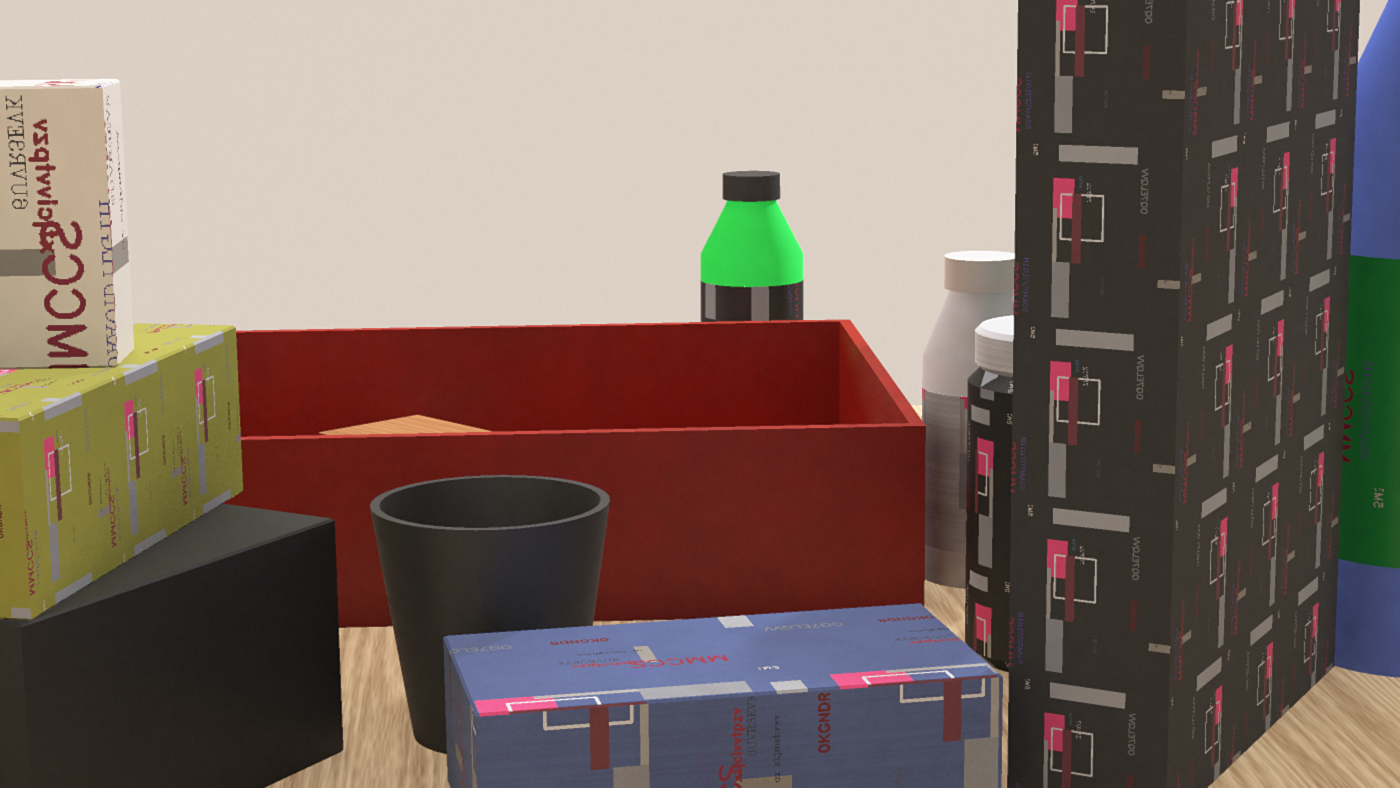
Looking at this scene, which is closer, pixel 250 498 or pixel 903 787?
pixel 903 787

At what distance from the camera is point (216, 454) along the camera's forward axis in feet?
2.71

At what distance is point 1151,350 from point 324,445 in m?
0.36

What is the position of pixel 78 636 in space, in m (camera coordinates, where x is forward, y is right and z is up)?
(0.715, -0.176, -0.069)

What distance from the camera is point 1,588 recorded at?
0.70 metres

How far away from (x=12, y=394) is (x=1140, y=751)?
34.6 cm

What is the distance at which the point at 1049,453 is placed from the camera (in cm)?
74.9

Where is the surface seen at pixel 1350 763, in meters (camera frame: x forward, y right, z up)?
(0.808, 0.209, -0.119)

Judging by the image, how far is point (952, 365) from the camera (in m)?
1.01

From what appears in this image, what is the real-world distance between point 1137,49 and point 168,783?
1.172ft

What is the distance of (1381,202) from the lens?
872mm

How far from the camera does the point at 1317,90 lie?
0.83 m

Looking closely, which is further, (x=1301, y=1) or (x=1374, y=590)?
(x=1374, y=590)

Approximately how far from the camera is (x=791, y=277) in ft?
4.26

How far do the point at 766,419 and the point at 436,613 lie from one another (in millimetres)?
439

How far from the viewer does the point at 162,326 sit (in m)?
0.84

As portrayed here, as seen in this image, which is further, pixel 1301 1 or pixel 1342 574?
pixel 1342 574
